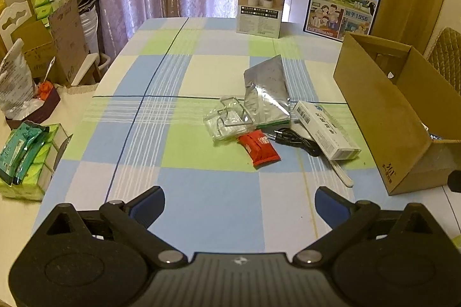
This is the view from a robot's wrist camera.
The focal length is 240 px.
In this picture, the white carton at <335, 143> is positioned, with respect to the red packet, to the right.
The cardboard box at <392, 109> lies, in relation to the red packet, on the right side of it in the image.
